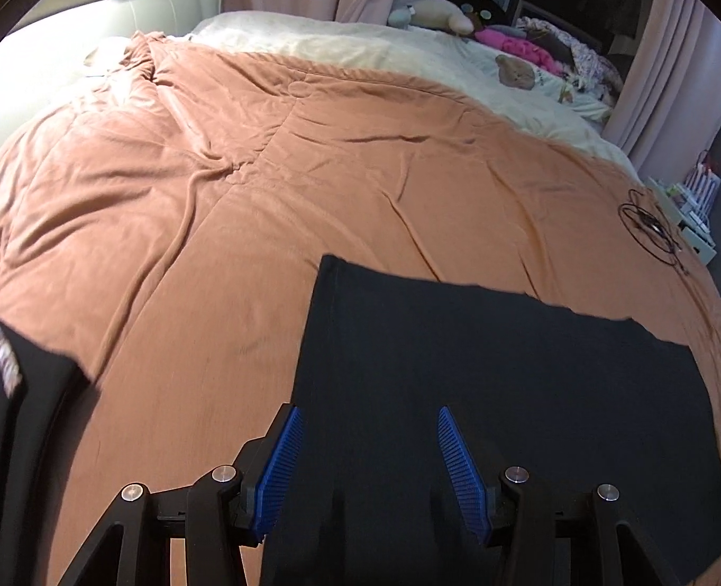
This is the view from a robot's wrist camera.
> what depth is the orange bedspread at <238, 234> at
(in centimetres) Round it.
34cm, roughly.
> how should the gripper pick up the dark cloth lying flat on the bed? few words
pinch an edge and lift slowly
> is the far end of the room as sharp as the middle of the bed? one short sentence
No, the far background looks a bit softer and less detailed.
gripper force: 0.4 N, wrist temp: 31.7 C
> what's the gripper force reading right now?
0.4 N
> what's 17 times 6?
102
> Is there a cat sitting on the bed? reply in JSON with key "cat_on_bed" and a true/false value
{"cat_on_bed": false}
